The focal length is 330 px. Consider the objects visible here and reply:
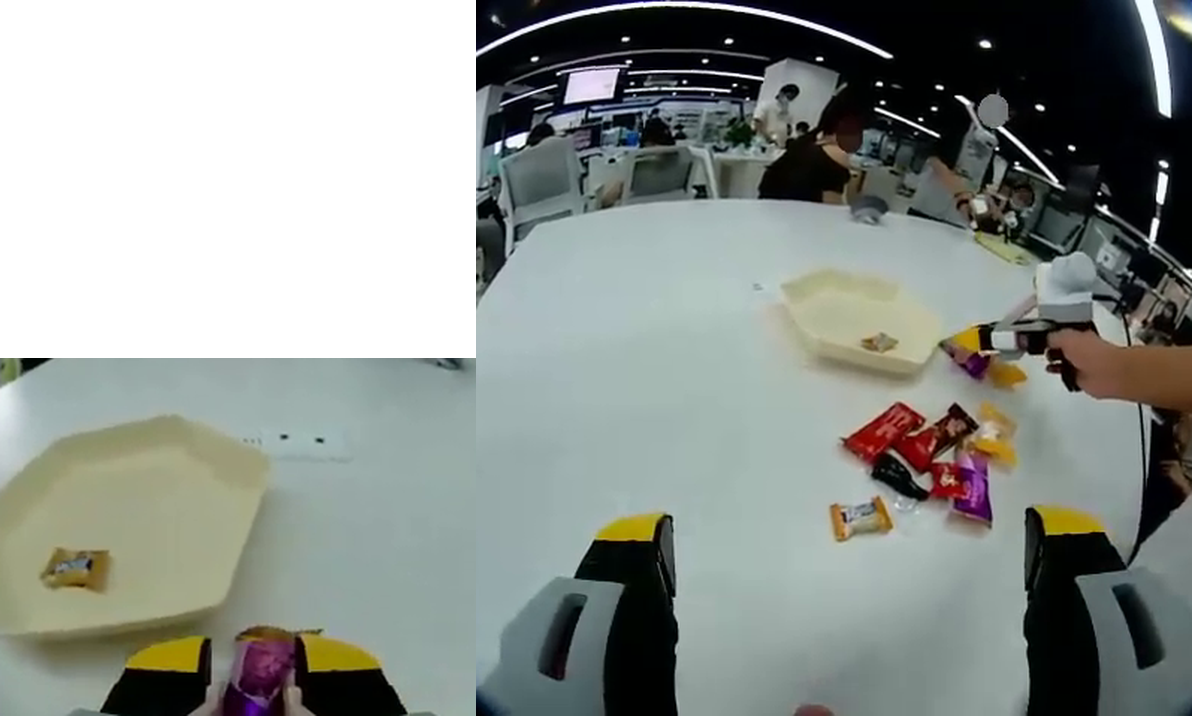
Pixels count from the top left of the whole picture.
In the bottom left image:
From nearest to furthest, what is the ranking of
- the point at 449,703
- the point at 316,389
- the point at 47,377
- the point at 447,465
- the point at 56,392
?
1. the point at 449,703
2. the point at 447,465
3. the point at 316,389
4. the point at 56,392
5. the point at 47,377

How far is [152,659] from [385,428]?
12.18 inches

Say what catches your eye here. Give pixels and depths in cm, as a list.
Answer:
- purple foil-wrapped candy (252,710): 10.4 cm
- cream hexagonal plastic tray (159,505): 22.3 cm

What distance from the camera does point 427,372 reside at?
0.443 metres

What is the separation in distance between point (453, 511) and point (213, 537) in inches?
6.82

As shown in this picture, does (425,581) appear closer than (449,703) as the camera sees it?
No

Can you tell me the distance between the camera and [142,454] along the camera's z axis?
0.266 meters

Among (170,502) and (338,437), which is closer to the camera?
(170,502)

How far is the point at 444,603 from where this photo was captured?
0.508 feet

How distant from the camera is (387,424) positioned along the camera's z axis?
0.306 meters

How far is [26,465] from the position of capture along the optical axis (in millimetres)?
225

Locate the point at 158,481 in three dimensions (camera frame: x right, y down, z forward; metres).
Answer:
(-0.061, -0.041, 0.243)

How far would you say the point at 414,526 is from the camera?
199mm

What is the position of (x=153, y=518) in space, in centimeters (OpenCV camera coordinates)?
(-5.6, -1.1, 21.5)

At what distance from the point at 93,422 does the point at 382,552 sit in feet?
1.125

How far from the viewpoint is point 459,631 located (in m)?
0.141

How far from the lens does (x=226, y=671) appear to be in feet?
0.473

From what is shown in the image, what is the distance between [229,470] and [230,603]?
102 mm
